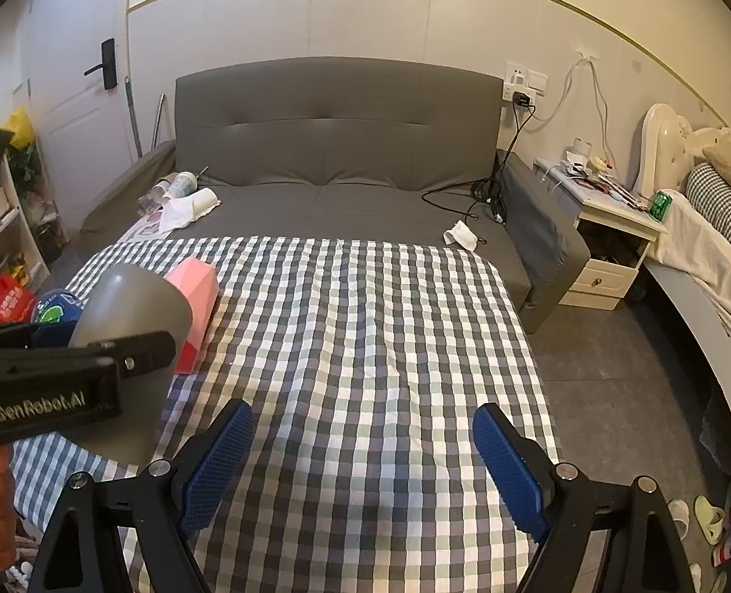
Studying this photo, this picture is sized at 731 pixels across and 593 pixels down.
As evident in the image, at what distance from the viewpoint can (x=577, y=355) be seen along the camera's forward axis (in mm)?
920

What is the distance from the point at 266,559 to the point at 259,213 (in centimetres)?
86.6

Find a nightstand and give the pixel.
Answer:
[607, 229]

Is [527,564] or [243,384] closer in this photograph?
[527,564]

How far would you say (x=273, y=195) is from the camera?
955 mm

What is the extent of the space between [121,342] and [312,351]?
0.163 meters

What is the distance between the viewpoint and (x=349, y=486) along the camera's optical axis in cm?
18.0

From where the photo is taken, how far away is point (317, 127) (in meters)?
0.936

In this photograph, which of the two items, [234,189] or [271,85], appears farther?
[234,189]

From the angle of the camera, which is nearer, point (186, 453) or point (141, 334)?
point (186, 453)

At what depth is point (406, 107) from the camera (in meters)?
0.892

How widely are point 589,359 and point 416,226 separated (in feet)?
2.516

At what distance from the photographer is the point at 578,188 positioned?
842 millimetres

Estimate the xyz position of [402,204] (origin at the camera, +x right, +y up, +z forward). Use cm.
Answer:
(11.1, 28.1, 93.7)

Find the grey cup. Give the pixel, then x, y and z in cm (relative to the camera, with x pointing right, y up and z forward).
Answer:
[134, 302], at (-11.8, -0.1, 13.2)

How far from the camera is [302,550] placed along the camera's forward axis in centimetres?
14.4

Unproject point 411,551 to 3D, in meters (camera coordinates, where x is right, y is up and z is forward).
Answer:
(0.029, -0.155, 0.147)

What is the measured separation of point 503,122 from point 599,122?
471 mm

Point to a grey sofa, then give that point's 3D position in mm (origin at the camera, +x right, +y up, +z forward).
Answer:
(339,141), at (-85, 511, 960)

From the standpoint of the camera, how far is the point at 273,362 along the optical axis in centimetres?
25.2

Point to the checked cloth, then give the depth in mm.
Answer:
(364, 332), 276 mm
